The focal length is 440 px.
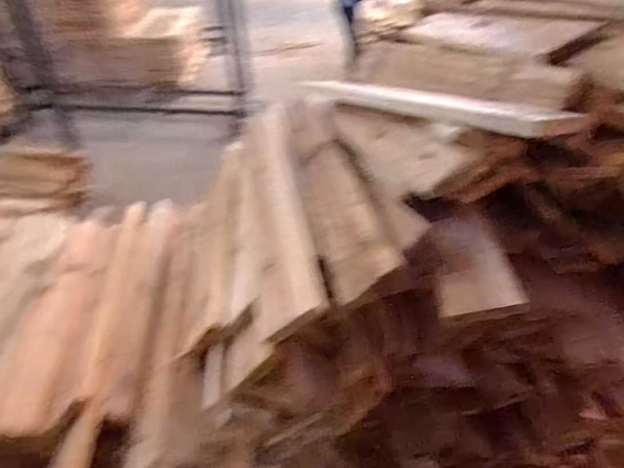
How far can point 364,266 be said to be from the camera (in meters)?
0.50

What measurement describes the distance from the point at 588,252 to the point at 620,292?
7.1 centimetres

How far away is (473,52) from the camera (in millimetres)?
663

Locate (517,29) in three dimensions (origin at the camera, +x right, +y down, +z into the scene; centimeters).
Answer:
(31.3, -31.3, 63.9)

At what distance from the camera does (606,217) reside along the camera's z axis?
0.57 m

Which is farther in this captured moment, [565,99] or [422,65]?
[422,65]

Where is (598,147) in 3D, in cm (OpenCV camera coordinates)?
(37.9, -11.5, 54.4)

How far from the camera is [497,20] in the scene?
2.307ft

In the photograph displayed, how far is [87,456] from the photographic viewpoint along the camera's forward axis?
607 mm

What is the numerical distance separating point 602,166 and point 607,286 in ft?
0.57

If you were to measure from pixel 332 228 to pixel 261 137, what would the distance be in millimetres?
346

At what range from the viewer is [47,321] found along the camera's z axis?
77.0 cm

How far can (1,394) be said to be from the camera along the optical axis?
27.29 inches

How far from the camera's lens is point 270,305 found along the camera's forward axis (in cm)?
53.3

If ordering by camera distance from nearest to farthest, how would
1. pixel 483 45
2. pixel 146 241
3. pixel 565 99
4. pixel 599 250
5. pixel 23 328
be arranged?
1. pixel 565 99
2. pixel 599 250
3. pixel 483 45
4. pixel 23 328
5. pixel 146 241

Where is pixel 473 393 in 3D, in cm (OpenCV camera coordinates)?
(26.9, 26.5, 70.3)

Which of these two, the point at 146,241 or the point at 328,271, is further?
the point at 146,241

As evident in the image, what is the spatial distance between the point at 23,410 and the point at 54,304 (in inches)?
7.61

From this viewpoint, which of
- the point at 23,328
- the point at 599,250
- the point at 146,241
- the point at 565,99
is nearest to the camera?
the point at 565,99

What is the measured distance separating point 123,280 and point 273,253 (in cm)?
37.9

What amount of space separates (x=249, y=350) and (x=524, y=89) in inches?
18.40

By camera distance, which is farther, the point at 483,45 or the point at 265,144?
the point at 265,144

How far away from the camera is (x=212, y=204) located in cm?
85.0
